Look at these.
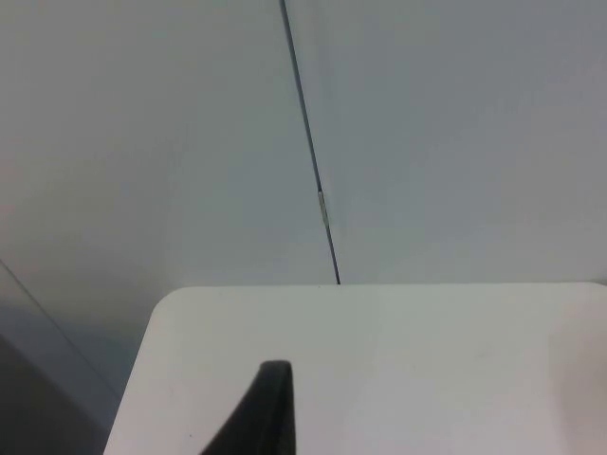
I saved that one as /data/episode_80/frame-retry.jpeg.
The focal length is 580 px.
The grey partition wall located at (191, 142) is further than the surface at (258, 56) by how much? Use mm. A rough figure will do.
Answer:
74 mm
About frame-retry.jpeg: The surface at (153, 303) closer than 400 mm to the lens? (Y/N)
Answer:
N
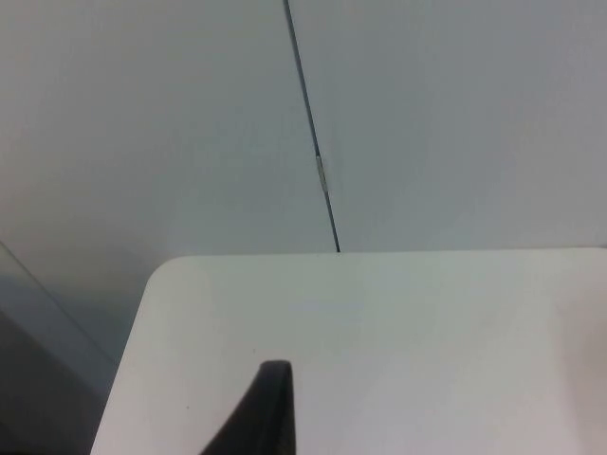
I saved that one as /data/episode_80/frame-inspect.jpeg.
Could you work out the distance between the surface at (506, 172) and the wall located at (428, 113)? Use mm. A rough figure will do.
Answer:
98 mm
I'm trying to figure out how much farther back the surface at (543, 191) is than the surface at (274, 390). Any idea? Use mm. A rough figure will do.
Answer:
427 mm
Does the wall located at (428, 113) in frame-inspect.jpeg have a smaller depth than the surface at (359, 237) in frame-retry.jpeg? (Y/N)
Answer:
Y
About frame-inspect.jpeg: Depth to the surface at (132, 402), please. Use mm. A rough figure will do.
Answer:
558 mm
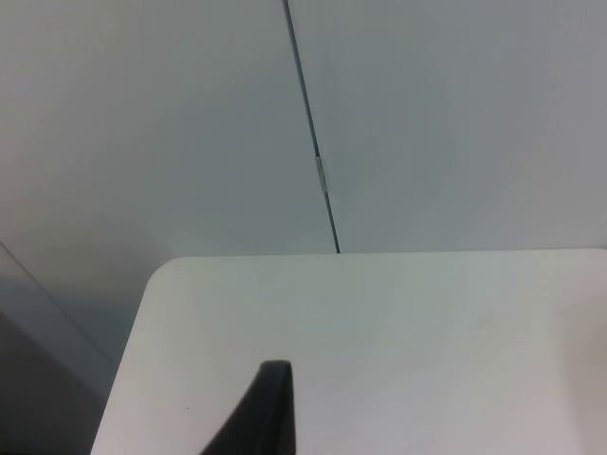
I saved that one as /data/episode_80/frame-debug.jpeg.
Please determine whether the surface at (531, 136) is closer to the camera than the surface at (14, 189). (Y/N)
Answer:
Y
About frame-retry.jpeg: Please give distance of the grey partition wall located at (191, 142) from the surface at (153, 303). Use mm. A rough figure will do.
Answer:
275 mm
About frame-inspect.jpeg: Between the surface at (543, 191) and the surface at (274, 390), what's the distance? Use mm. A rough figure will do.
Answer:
485 mm
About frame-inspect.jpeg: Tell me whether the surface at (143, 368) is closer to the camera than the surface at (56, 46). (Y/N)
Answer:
N
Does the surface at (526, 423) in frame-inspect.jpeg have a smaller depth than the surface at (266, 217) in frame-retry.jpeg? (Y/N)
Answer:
Y
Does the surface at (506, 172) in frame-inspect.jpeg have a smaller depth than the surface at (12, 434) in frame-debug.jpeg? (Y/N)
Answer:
Y
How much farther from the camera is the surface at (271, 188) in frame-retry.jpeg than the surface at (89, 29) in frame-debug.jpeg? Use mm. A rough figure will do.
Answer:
103 mm
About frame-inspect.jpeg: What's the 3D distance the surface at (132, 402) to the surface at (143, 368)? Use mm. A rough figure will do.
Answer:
36 mm
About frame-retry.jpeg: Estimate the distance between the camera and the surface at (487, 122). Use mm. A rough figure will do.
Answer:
472 mm
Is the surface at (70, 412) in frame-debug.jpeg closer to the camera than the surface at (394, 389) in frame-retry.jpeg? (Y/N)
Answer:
N
